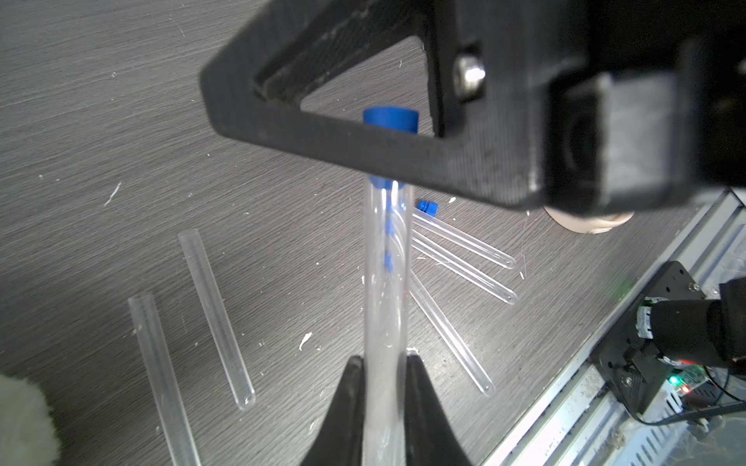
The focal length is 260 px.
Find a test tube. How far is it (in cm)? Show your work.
Position in the image: (190, 240)
Edges: (187, 230), (248, 408)
Size in the image = sqrt((248 - 187)^2 + (408 - 230)^2) = 188 px
Actual size ≈ 15.5 cm
Depth = focal length * actual size / size in the image = 260 * 15.5 / 188 = 21.4 cm
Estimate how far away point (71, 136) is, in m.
0.243
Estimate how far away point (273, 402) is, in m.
0.219
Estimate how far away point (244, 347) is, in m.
0.226
